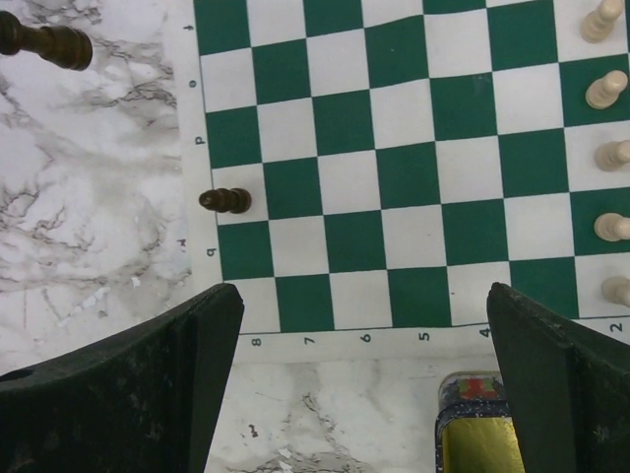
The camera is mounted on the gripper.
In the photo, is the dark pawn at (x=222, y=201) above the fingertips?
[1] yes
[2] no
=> 1
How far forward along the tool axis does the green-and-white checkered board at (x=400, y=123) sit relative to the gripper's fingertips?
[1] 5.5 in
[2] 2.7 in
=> 1
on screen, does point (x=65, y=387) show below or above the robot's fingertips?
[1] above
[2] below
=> 2
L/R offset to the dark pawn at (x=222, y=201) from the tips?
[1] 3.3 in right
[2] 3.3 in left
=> 2
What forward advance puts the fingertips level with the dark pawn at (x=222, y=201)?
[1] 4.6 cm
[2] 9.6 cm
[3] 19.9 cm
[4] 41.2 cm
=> 2
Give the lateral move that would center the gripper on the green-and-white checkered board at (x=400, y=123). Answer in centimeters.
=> 1.9 cm right.
